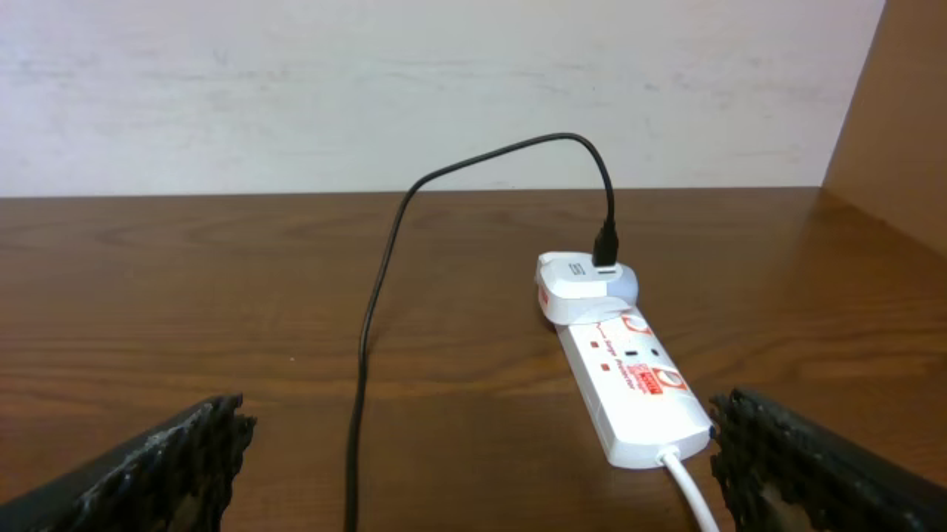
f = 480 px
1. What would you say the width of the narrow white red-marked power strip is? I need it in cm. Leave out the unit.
6.4
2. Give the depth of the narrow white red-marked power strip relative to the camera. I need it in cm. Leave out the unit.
27.9
